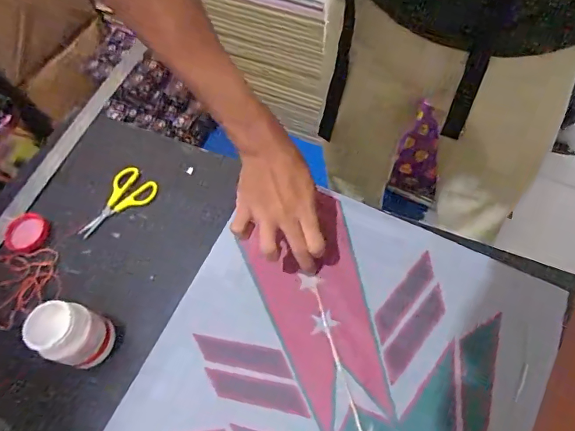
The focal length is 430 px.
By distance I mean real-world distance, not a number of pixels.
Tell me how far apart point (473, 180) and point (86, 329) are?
53.8cm

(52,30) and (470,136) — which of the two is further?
(52,30)

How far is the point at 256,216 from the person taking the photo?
0.467 m

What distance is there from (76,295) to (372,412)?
1.253ft

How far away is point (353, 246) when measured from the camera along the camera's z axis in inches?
20.69

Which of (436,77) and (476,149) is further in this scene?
(476,149)

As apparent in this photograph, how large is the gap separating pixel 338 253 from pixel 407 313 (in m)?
0.109

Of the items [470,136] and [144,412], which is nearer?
[144,412]

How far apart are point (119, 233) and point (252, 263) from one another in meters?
0.186

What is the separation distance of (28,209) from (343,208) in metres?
0.434

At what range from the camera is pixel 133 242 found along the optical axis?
58.1 cm

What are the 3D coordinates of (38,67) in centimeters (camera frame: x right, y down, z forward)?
(-73.0, -43.7, 132.3)

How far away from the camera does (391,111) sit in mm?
590

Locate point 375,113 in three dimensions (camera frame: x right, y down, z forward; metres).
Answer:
(0.128, -0.148, 0.609)

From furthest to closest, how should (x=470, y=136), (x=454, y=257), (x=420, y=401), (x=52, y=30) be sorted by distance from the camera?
1. (x=52, y=30)
2. (x=470, y=136)
3. (x=454, y=257)
4. (x=420, y=401)

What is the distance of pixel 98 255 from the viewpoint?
571 millimetres

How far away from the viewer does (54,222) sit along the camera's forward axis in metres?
0.603

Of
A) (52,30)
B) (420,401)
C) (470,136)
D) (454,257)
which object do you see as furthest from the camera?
(52,30)

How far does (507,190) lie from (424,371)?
305mm

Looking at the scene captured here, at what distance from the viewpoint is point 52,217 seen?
609 mm

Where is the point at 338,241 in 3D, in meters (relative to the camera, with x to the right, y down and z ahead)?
(0.065, 0.032, 0.531)

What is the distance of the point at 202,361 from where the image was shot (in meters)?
0.492

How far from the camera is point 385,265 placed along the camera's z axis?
0.512m
